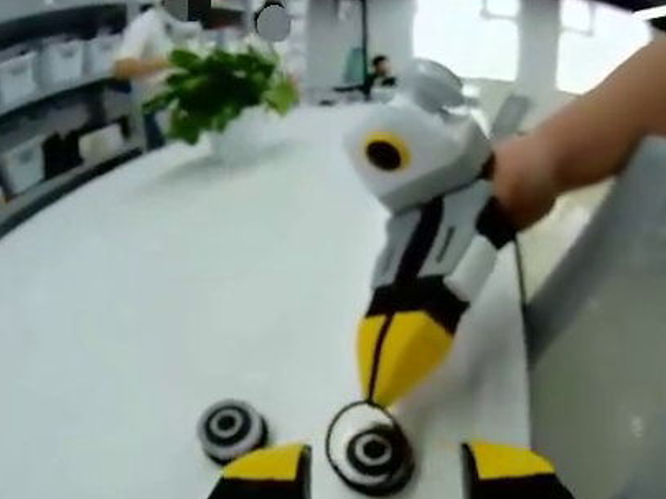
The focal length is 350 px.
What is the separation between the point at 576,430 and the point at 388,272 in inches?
7.15

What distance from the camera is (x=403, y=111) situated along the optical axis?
179 millimetres

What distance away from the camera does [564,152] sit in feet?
0.694

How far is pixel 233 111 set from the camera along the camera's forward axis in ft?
2.340

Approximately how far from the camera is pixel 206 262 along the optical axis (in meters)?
0.392

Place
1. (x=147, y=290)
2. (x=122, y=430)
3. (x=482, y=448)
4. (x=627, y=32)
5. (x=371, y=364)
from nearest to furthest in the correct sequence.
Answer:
(x=482, y=448) < (x=371, y=364) < (x=122, y=430) < (x=147, y=290) < (x=627, y=32)

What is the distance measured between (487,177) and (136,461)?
0.296 m

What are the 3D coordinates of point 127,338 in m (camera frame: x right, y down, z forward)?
(-0.198, 0.078, 0.285)

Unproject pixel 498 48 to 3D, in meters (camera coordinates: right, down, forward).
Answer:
(2.131, -2.833, 3.843)

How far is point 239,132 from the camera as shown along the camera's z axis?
2.538ft

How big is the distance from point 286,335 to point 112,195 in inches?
28.73

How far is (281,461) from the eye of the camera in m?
0.093

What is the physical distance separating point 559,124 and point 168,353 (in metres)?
0.363

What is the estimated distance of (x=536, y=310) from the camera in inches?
10.41

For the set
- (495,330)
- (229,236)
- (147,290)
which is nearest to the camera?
(495,330)

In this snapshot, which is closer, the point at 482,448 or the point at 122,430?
the point at 482,448

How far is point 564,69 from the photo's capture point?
141.58 inches

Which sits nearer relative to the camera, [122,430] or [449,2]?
[122,430]

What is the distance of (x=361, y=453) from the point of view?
6.28 inches

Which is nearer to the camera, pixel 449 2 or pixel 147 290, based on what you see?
pixel 147 290

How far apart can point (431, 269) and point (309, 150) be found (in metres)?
0.705

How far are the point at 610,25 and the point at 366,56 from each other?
421.9cm

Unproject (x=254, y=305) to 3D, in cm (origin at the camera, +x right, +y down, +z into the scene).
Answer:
(-7.2, 5.0, 31.3)
